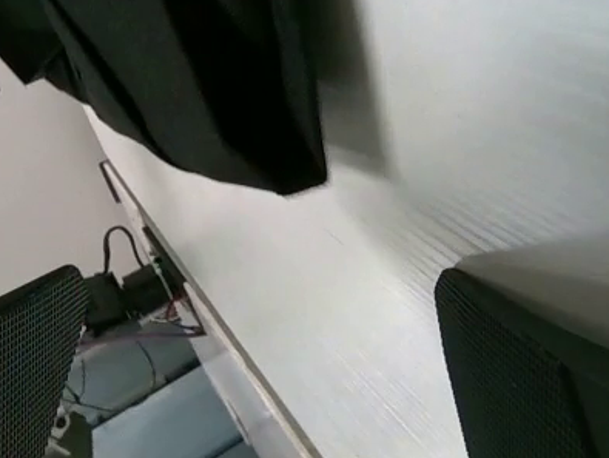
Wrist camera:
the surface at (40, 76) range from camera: 39.1 centimetres
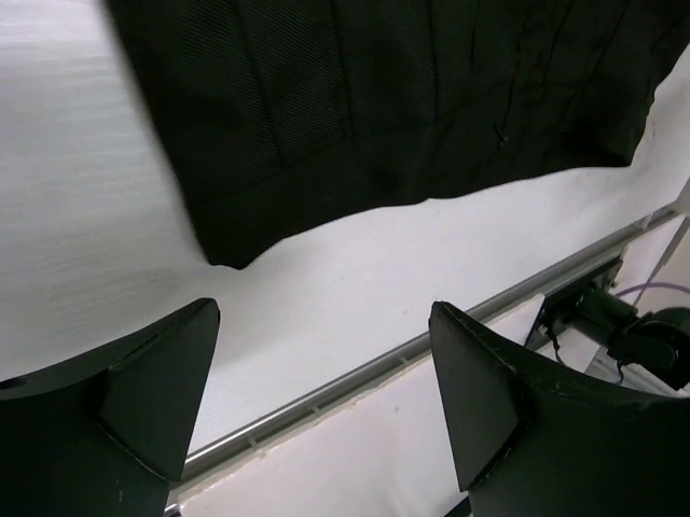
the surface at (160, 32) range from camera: 12.8 centimetres
